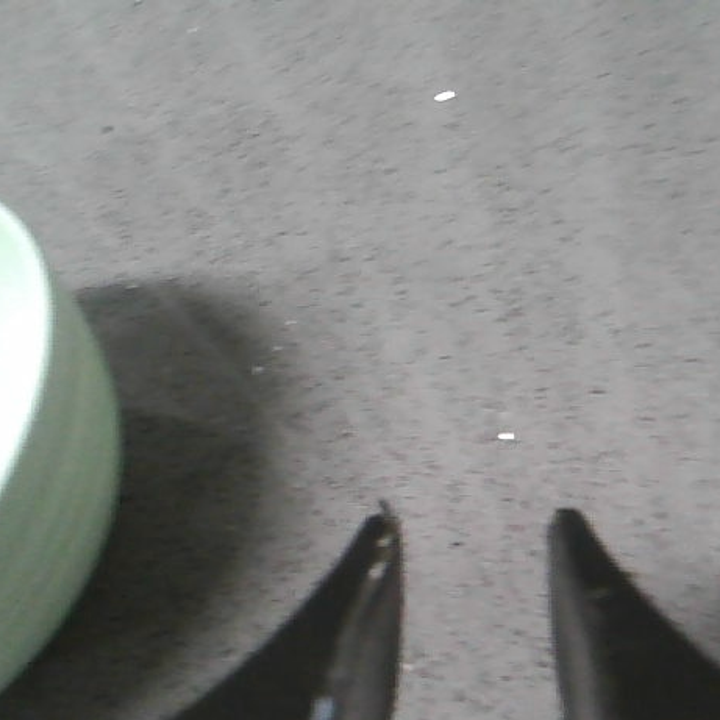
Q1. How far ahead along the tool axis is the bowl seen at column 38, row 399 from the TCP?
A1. 8.1 centimeters.

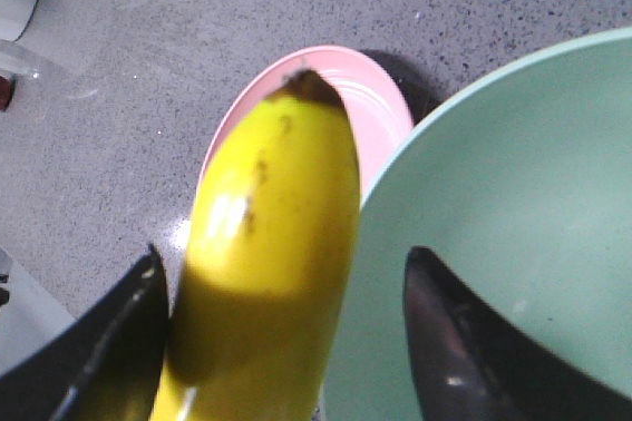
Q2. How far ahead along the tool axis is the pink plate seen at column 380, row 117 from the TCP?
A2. 21.2 centimeters.

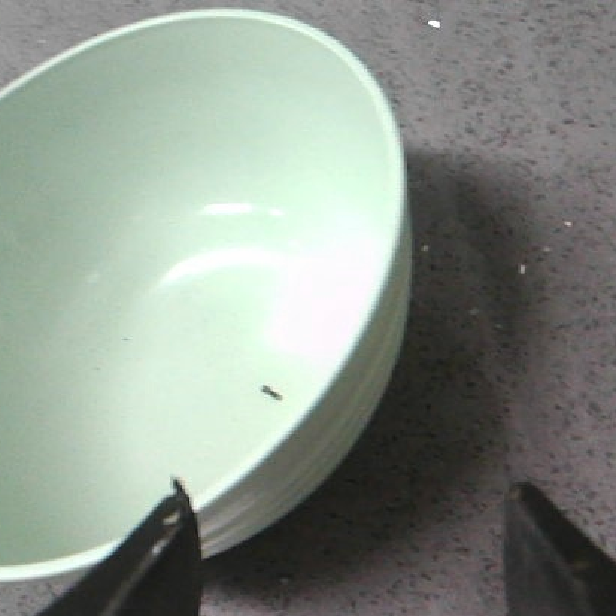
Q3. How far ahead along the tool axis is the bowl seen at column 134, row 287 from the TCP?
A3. 20.1 centimeters.

